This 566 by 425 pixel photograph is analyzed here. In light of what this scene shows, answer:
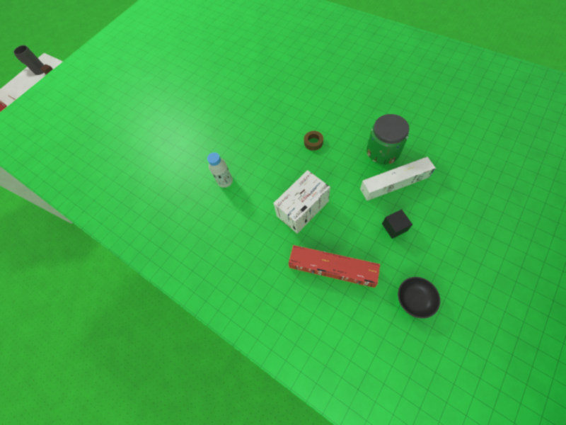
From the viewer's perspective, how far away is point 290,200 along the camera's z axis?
2.289ft

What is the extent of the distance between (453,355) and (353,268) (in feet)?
0.835

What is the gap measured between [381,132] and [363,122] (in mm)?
159

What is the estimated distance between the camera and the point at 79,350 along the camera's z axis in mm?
1582

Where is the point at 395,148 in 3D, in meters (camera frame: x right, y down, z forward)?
(0.275, -0.156, 0.736)

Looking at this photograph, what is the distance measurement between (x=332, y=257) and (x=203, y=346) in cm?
116.1

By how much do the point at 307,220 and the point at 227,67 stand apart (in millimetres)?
625

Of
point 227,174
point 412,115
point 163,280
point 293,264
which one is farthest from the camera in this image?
point 412,115

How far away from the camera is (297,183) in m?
0.716

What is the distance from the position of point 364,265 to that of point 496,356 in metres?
0.304

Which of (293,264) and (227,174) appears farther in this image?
(227,174)

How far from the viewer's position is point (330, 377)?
1.995ft

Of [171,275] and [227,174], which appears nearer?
[171,275]

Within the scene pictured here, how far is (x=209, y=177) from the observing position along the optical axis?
0.835 m

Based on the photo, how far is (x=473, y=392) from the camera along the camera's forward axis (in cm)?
57.7

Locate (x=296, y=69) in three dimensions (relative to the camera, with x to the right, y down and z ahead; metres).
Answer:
(0.042, -0.462, 0.980)

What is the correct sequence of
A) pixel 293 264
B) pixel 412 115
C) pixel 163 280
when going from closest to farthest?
pixel 293 264, pixel 163 280, pixel 412 115

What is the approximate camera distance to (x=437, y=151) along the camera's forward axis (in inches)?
31.71

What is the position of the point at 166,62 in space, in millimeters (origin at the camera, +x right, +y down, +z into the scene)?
(-404, -520, 1050)

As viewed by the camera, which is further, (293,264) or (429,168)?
(429,168)

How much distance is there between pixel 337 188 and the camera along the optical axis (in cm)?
78.5

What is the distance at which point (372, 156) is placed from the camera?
79.2 cm

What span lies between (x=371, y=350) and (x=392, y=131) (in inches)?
19.45
